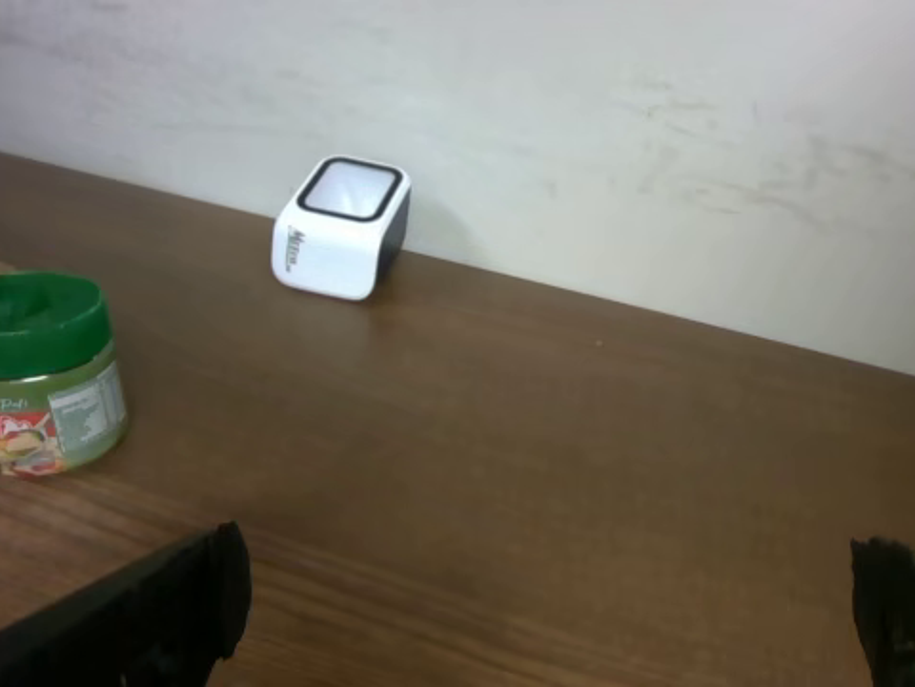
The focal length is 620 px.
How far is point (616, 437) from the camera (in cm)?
43.0
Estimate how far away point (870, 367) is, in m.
0.613
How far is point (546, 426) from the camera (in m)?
0.426
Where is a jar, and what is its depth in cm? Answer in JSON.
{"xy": [23, 350], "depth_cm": 27.3}
